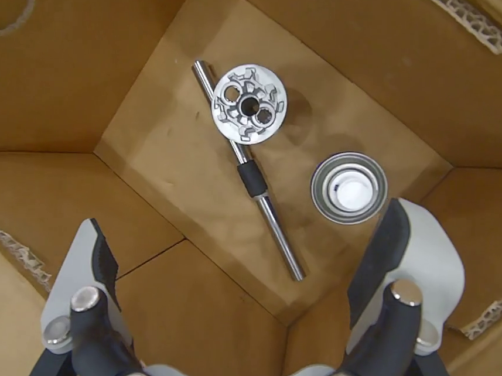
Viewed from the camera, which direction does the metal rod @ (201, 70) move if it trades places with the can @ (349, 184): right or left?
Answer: right
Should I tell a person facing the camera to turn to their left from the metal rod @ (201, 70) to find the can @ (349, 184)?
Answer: yes
